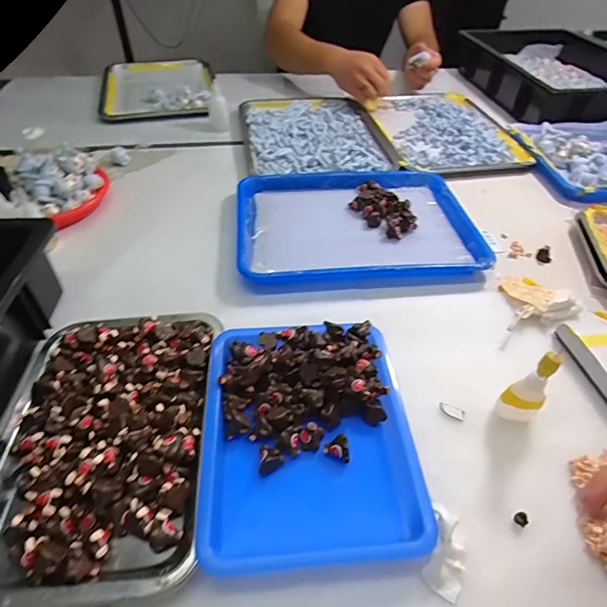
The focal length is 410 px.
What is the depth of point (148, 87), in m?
0.934
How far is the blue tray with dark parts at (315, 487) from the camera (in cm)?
35.7
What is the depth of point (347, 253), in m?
0.573
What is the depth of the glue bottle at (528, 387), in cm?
35.7
